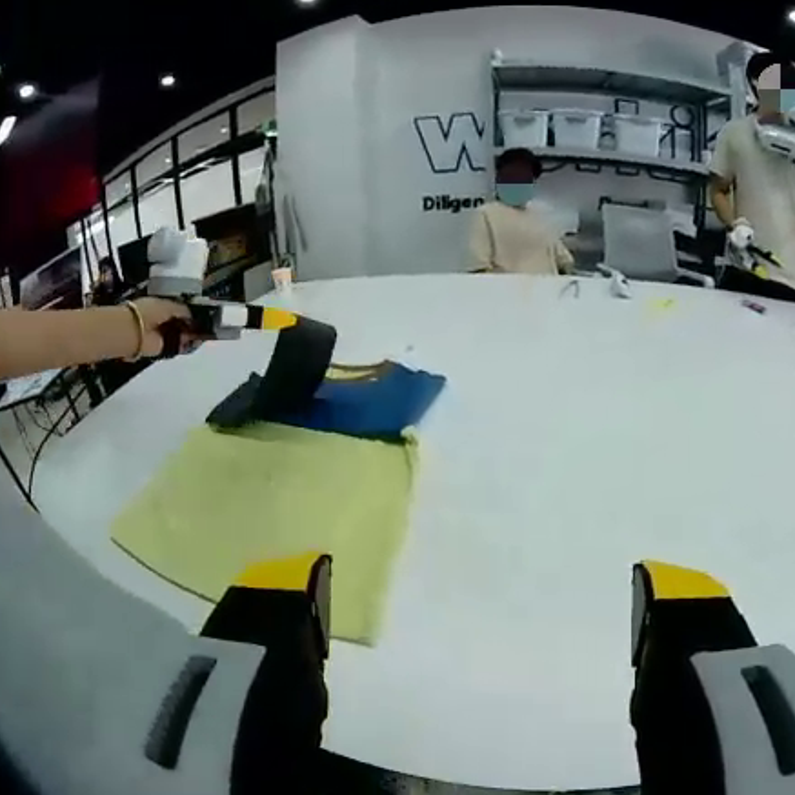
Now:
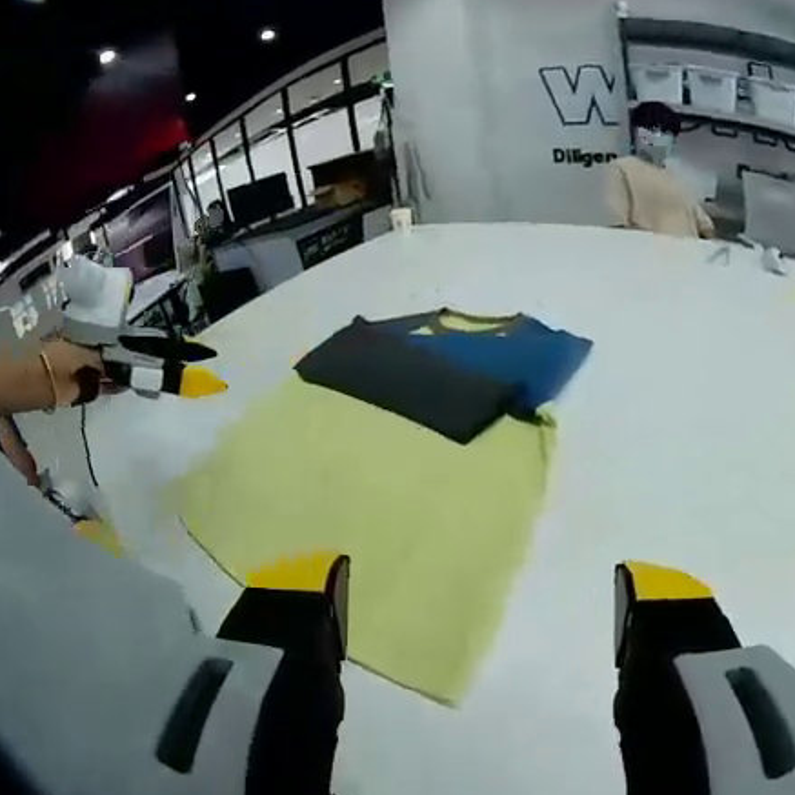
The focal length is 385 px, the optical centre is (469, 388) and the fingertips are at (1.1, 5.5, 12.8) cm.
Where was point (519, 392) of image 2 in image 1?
[387, 420]
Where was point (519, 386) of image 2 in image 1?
[387, 417]
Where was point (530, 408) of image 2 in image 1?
[396, 431]
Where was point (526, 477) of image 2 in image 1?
[397, 482]
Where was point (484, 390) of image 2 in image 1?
[361, 420]
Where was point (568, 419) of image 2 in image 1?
[427, 438]
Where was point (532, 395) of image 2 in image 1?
[397, 422]
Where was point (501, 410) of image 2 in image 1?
[373, 435]
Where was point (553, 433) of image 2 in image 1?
[416, 450]
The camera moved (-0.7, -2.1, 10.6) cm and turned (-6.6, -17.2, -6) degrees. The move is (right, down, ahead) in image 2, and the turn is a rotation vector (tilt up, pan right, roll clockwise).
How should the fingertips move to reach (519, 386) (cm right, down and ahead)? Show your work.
Match in image 1: (387, 417)
Lens distortion: small
With the camera's turn undone = (387, 417) rotated by (6.6, 17.2, 6) degrees = (504, 370)
Disparity in y = 370 - 386 = -16 px
Pixels from centre = 370 - 388 = -18 px
Depth = (focal length × move down - pixels from centre × move ahead) / disparity = (385 × (-2.1) - (-18) × 10.6) / (-16) = (-808.5 - (-190.8)) / (-16) = -617.7 / (-16) = 38.6 cm
Right of the camera = (x - centre x) × depth / focal length = (519 - 469) × 38.6 / 385 = 5.0 cm
Down from the camera = (y - centre y) × depth / focal length = (386 - 388) × 38.6 / 385 = -0.2 cm
From the fingertips = (right, down, depth) - fingertips = (5.0, -0.2, 38.6) - (1.1, 5.5, 12.8) = (3.9, -5.7, 25.8) cm
If I closed now, would that point be between the fingertips? no
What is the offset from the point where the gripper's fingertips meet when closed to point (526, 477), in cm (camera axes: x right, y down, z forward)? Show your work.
Match in image 1: (397, 482)
Lens distortion: small
With the camera's turn undone = (397, 482) rotated by (6.6, 17.2, 6) degrees = (507, 433)
Disparity in y = 433 - 477 = -44 px
Pixels from centre = 433 - 388 = 45 px
Depth = (focal length × move down - pixels from centre × move ahead) / disparity = (385 × (-2.1) - 45 × 10.6) / (-44) = (-808.5 - 477) / (-44) = -1285.5 / (-44) = 29.2 cm
Right of the camera ≈ 4.4 cm
Down from the camera ≈ 6.9 cm
From the fingertips = (right, down, depth) - fingertips = (4.4, 6.9, 29.2) - (1.1, 5.5, 12.8) = (3.3, 1.4, 16.4) cm
If I closed now, would that point be between the fingertips? no
